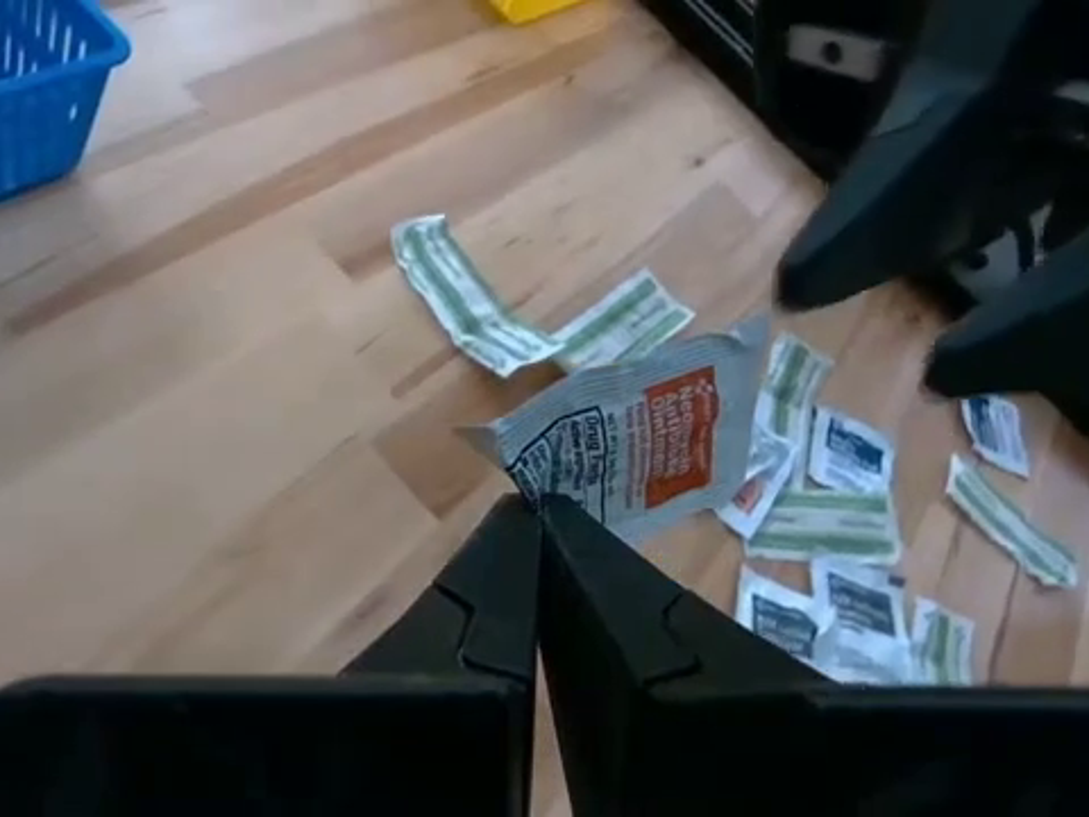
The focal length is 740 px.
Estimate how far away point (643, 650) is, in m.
0.064
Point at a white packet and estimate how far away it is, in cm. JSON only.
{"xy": [622, 461], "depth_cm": 12.8}
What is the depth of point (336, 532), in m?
0.245
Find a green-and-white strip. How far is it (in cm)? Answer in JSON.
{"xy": [940, 627], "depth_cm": 33.2}
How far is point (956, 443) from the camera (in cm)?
40.3
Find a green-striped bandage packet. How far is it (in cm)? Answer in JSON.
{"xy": [1049, 563], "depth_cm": 38.5}
